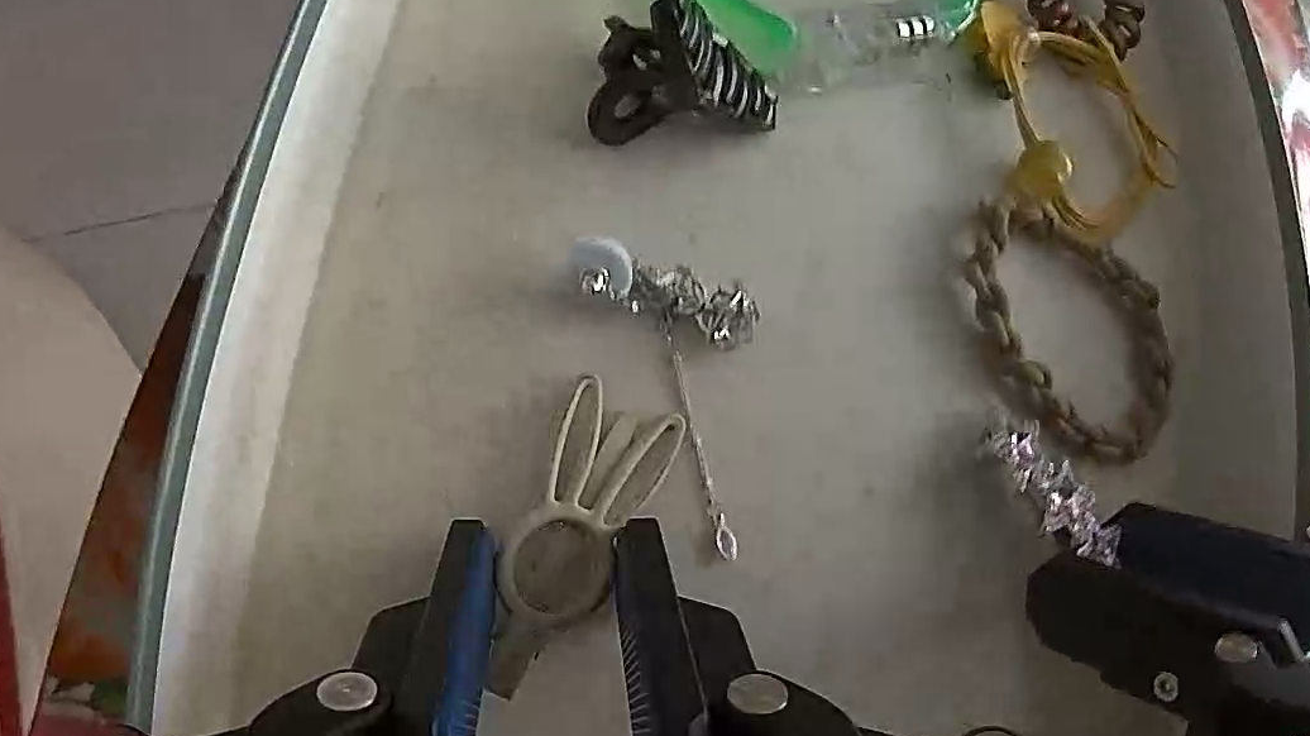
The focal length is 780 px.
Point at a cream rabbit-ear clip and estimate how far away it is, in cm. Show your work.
Location: (594, 505)
Edge pixels: (495, 691), (629, 416)
Apparent span = √((629 − 495)² + (691 − 416)²) = 306 px
Real span ≈ 5.2 cm
Depth = focal length × real span / apparent span = 780 × 5.2 / 306 = 13.3 cm
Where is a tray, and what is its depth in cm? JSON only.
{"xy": [323, 189], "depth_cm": 13.7}
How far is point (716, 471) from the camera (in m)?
0.131
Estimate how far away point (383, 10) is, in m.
0.147
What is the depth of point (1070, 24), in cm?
14.6
